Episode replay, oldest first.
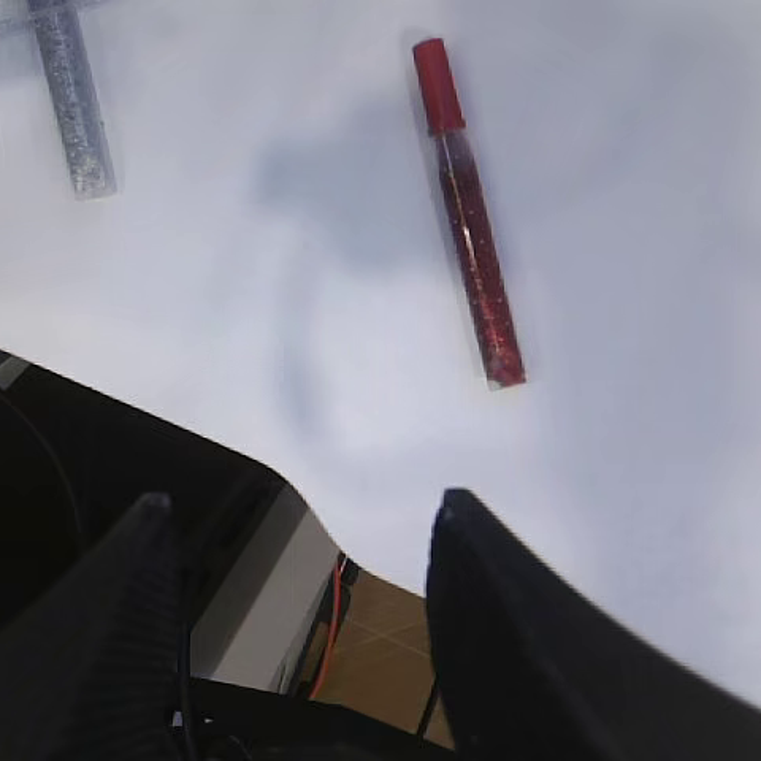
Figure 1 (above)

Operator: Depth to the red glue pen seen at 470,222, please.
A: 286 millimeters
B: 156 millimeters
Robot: A
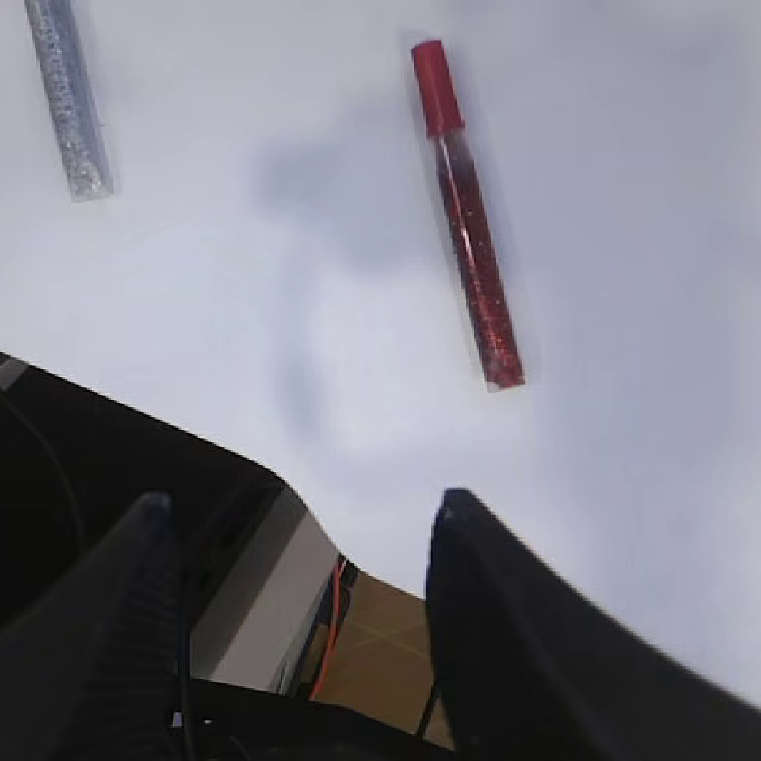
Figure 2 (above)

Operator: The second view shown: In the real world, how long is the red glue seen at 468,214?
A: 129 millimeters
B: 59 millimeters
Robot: A
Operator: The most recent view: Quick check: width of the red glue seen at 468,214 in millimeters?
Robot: 15 millimeters
